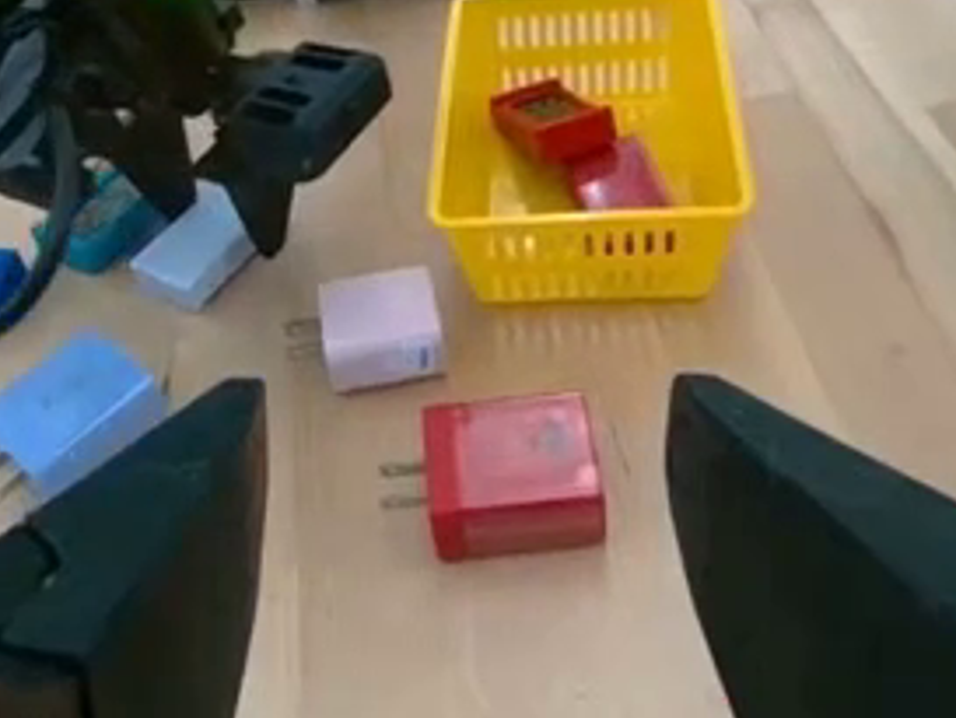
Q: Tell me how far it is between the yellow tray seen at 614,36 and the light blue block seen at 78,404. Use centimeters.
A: 27.6
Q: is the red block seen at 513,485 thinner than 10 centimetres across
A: Yes
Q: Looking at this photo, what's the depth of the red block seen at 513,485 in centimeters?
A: 35.4
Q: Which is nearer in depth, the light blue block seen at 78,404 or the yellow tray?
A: light blue block
